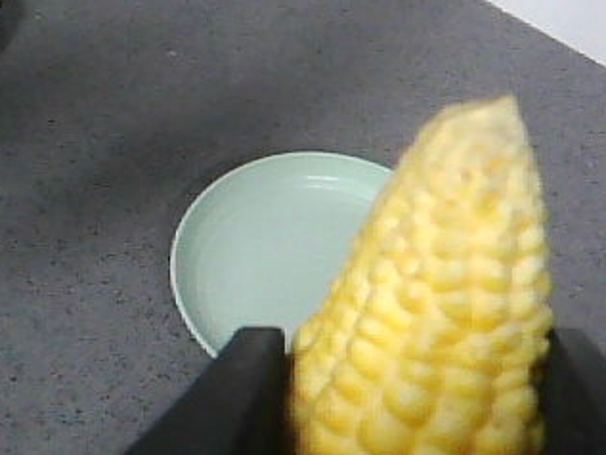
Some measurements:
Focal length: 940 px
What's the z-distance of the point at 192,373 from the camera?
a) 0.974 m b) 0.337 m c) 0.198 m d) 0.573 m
d
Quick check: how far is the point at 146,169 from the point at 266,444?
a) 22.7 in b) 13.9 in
a
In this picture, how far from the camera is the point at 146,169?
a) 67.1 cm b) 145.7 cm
a
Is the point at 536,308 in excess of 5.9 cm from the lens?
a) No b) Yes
b
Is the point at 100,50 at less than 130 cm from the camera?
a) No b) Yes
b
